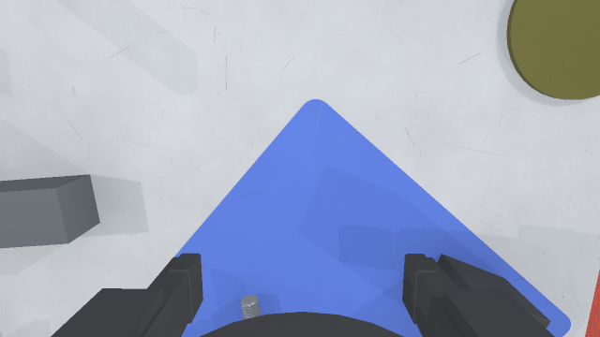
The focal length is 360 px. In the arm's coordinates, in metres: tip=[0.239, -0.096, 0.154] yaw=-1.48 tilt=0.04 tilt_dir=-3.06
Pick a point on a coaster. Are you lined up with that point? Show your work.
Coaster: at (557, 46)
Going straight down, the gripper lands at: (302, 222)
Gap right in the image ≈ 0.148 m
Gap up in the image ≈ 0.110 m
Image right, in the arm's axes = (cos(yaw), sin(yaw)) = (cos(-1.48), sin(-1.48)) = (0.091, -0.996)
Image up, in the arm's axes = (-sin(yaw), cos(yaw)) = (0.996, 0.091)
Move = gap right × image right + gap up × image up = 0.148 × (0.091, -0.996) + 0.110 × (0.996, 0.091) = (0.123, -0.137) m
Target = tip + move = (0.239, -0.096) + (0.123, -0.137) = (0.362, -0.233) m
Length of the move = √(0.123² + (-0.137)²) = 0.184 m
Lined up (within 0.02 m)? 0.184 ≥ 0.02, so no
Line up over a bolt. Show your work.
Bolt: at (250, 306)
Going straight down, the gripper lands at: (302, 222)
Gap right in the image ≈ -0.034 m
Gap up in the image ≈ -0.052 m
Image right, in the arm's axes = (cos(yaw), sin(yaw)) = (cos(-1.48), sin(-1.48)) = (0.091, -0.996)
Image up, in the arm's axes = (-sin(yaw), cos(yaw)) = (0.996, 0.091)
Move = gap right × image right + gap up × image up = -0.034 × (0.091, -0.996) + (-0.052) × (0.996, 0.091) = (-0.055, 0.029) m
Target = tip + move = (0.239, -0.096) + (-0.055, 0.029) = (0.184, -0.067) m
Length of the move = √((-0.055)² + 0.029²) = 0.062 m
Lined up before moving (within 0.02 m)? 0.062 ≥ 0.02, so no
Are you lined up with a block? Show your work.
Block: at (46, 211)
Going straight down, the gripper lands at: (302, 222)
Gap right in the image ≈ -0.144 m
Gap up in the image ≈ 0.019 m
Image right, in the arm's axes = (cos(yaw), sin(yaw)) = (cos(-1.48), sin(-1.48)) = (0.091, -0.996)
Image up, in the arm's axes = (-sin(yaw), cos(yaw)) = (0.996, 0.091)
Move = gap right × image right + gap up × image up = -0.144 × (0.091, -0.996) + 0.019 × (0.996, 0.091) = (0.006, 0.145) m
Target = tip + move = (0.239, -0.096) + (0.006, 0.145) = (0.245, 0.049) m
Length of the move = √(0.006² + 0.145²) = 0.145 m
Lined up (within 0.02 m)? 0.145 ≥ 0.02, so no
